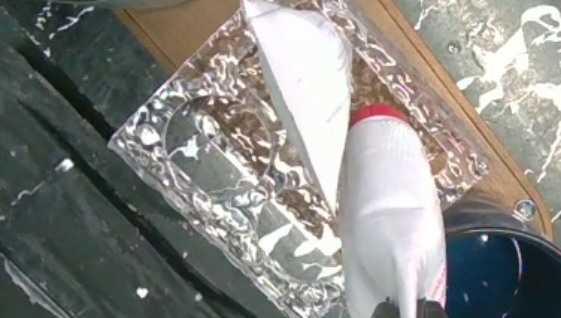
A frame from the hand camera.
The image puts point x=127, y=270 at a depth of 37.3 centimetres.
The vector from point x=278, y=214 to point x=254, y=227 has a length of 1.0 centimetres.
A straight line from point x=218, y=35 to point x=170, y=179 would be 5.4 centimetres long.
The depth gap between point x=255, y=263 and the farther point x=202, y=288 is 12.6 centimetres.
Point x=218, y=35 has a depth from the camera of 23.2 centimetres.
